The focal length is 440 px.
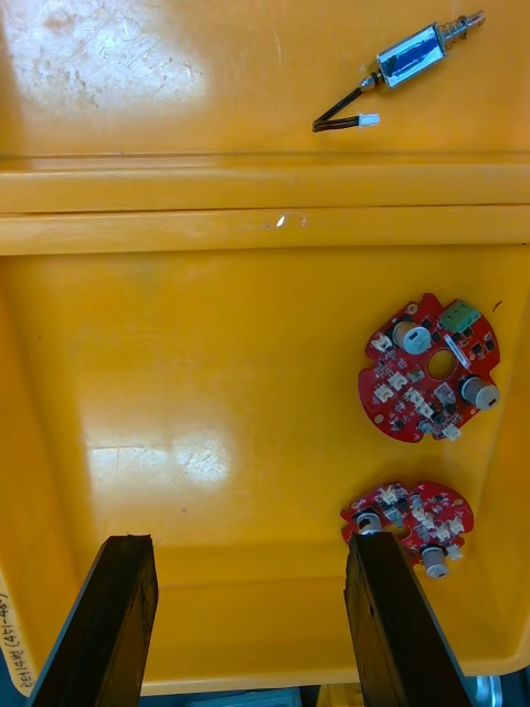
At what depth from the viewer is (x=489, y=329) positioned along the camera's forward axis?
0.26m

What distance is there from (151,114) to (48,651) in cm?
34.5

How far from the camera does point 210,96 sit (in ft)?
0.68

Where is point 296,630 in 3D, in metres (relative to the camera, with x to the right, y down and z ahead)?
(0.030, 0.206, 0.308)

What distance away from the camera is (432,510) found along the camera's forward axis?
296mm

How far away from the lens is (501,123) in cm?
21.7

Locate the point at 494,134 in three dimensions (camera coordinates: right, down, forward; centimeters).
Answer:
(12.2, -10.6, 21.9)

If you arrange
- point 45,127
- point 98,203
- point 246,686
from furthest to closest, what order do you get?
1. point 246,686
2. point 45,127
3. point 98,203

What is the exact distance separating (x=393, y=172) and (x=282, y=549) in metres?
0.27

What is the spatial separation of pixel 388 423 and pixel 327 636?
6.52 inches

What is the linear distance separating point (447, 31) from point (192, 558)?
35.7 cm

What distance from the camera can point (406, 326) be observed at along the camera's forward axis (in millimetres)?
239

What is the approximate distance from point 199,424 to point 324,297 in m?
0.11

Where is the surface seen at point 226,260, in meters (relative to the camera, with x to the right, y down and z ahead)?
(-0.015, -0.045, 0.238)

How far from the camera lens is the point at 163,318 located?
24.9 centimetres

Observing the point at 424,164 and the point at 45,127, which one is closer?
the point at 424,164

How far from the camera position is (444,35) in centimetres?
19.6

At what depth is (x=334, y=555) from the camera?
0.33m

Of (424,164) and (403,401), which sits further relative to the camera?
(403,401)

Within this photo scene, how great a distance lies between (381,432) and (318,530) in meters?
0.09

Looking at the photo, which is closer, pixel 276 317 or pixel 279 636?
pixel 276 317

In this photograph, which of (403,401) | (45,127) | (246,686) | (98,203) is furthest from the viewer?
(246,686)

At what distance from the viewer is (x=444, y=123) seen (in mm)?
216
